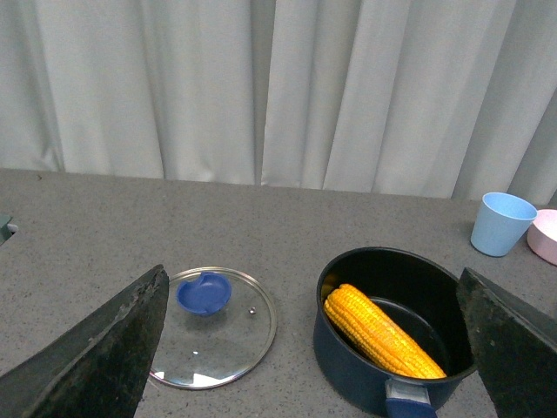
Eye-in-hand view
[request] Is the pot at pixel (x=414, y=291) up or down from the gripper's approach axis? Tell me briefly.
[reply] It's down in the gripper's frame.
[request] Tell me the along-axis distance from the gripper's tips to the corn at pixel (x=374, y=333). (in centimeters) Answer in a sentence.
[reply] The forward distance from the fingertips along the gripper's pointing direction to the corn at pixel (x=374, y=333) is 16.7 centimeters.
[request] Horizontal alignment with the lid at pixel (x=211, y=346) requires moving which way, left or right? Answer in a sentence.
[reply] The lateral correction needed for the lid at pixel (x=211, y=346) is to the left.
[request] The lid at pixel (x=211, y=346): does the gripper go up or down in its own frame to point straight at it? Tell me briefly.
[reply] Move down.
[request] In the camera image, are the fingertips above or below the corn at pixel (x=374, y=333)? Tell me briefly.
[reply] In the camera image, the fingertips are above the corn at pixel (x=374, y=333).
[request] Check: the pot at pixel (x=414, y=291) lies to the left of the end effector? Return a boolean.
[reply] False
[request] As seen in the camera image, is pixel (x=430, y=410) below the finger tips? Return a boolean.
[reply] True.
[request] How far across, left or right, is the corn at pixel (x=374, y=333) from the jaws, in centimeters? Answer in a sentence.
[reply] With respect to the gripper tips, the lateral displacement of the corn at pixel (x=374, y=333) is 8.9 centimeters to the right.
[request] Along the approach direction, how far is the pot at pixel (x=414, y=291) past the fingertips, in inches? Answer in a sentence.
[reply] The forward offset of the pot at pixel (x=414, y=291) from the gripper's fingertips along the approach axis is 9.5 inches.
